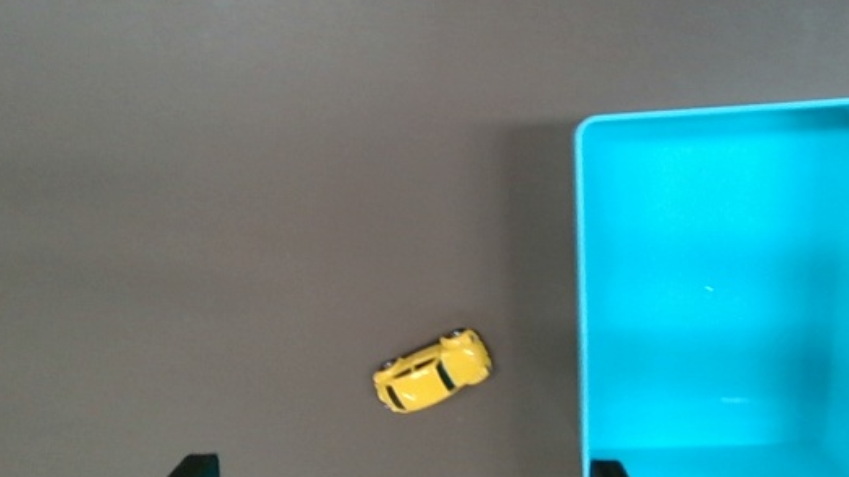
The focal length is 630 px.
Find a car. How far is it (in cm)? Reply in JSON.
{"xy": [433, 371], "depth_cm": 54.2}
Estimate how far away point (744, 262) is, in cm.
53.2
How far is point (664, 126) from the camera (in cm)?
51.1
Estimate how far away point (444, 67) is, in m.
0.513
